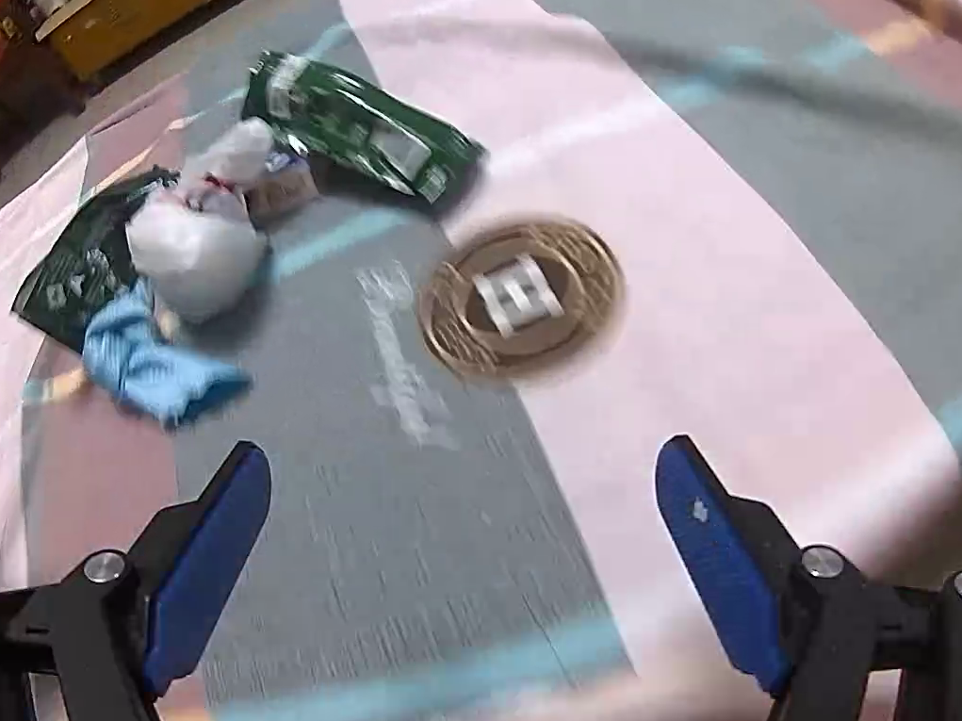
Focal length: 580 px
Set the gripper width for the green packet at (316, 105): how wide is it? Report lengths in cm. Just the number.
4.4

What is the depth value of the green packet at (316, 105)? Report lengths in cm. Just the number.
28.5

